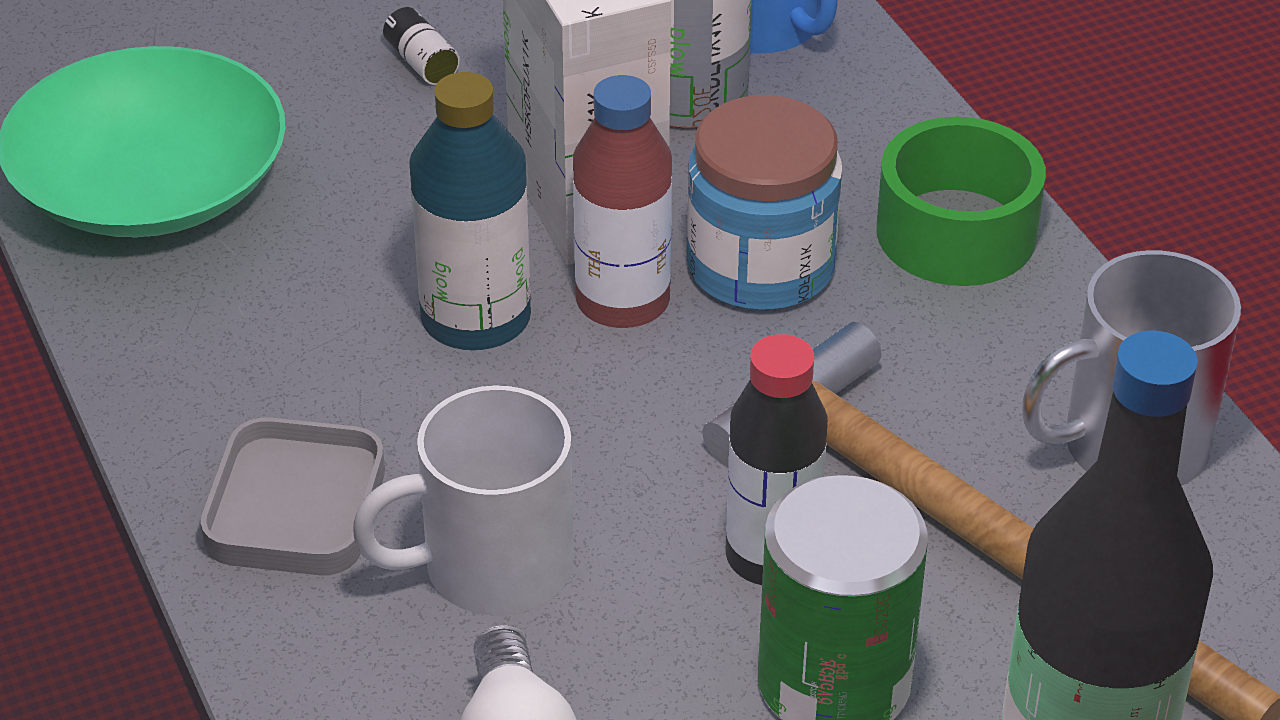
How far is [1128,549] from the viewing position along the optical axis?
106.3cm

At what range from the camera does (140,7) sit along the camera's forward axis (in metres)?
1.691

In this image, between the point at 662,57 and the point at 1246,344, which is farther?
the point at 1246,344

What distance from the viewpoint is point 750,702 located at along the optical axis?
128.6cm

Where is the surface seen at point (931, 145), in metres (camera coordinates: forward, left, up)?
(1.537, -0.167, 0.123)

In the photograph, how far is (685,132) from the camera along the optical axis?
1601mm

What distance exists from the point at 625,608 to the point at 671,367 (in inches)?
6.87

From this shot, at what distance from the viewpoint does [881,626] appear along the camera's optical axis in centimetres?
121.5

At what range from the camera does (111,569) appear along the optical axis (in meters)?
2.284

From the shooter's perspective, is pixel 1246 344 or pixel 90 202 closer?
pixel 90 202

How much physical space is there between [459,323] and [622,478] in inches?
5.24

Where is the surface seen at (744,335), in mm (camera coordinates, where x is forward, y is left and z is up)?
(1473, -57, 13)

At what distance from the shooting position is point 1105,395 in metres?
1.356

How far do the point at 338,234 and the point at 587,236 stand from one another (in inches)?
6.73

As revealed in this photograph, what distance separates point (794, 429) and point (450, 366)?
256 millimetres

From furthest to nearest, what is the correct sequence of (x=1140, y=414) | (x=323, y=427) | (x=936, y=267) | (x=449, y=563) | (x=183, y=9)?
(x=183, y=9)
(x=936, y=267)
(x=323, y=427)
(x=449, y=563)
(x=1140, y=414)

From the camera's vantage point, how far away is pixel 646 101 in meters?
1.392
